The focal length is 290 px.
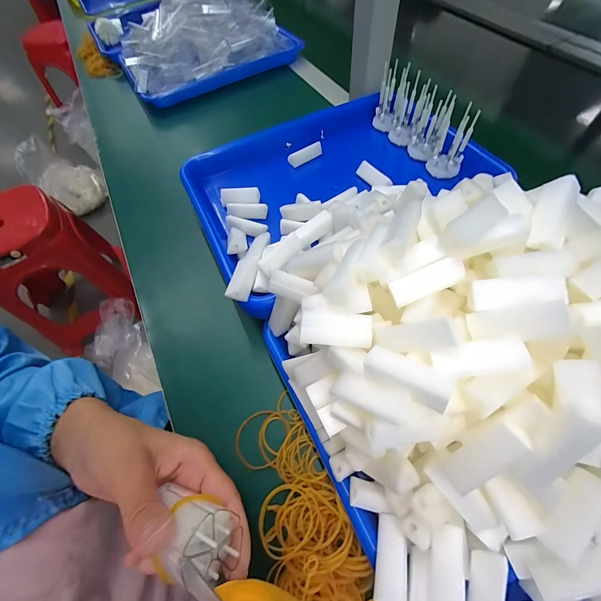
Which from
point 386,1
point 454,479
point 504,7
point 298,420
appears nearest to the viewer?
point 454,479

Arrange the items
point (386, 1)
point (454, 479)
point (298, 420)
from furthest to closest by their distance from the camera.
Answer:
1. point (386, 1)
2. point (298, 420)
3. point (454, 479)

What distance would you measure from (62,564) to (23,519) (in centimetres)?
3.8

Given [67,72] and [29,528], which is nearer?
[29,528]

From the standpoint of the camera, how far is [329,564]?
0.668 ft

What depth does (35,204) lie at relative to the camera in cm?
91.5

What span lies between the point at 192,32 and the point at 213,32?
1.49 inches

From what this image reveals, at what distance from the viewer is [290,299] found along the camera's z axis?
9.45 inches

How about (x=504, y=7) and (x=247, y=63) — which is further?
(x=504, y=7)

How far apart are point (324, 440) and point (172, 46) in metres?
0.74

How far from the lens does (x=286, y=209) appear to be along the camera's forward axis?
331mm

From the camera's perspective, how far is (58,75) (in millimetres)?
1607

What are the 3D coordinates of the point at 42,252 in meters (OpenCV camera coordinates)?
(-0.765, -0.142, 0.874)

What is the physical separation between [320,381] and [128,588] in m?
0.22

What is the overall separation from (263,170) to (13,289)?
927 mm

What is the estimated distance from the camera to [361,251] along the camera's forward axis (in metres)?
0.19

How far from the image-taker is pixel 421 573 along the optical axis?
0.18m

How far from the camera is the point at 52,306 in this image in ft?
4.34

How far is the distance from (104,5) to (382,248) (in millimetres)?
1265

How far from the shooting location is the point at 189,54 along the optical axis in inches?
22.03

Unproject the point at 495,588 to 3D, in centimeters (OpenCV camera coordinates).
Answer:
(11.4, 16.9, 17.3)

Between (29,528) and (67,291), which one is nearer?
(29,528)

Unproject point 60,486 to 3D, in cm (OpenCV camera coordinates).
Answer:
(-17.0, 13.2, 20.9)
